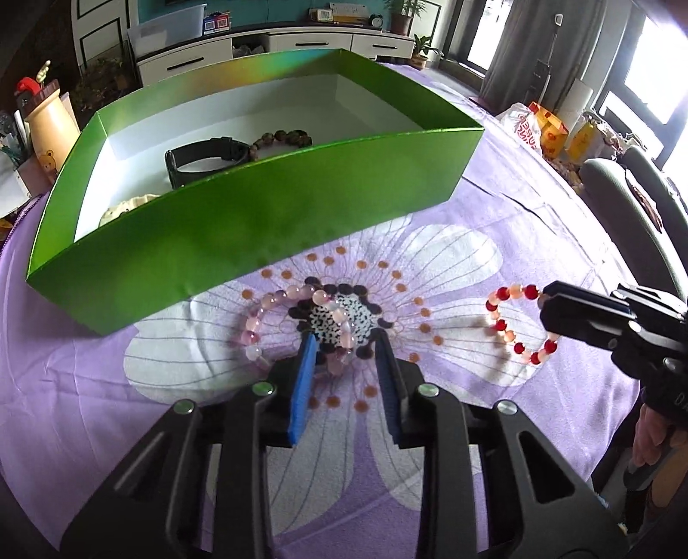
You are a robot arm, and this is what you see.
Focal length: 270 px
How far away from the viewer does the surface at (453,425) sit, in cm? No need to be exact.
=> 6 centimeters.
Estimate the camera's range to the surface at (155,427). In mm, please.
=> 52 millimeters.
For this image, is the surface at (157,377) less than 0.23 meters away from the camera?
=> Yes.
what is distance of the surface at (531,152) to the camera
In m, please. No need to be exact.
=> 0.31 meters.
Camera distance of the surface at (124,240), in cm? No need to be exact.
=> 8 centimeters.
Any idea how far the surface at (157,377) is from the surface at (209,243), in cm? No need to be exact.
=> 8 centimeters.
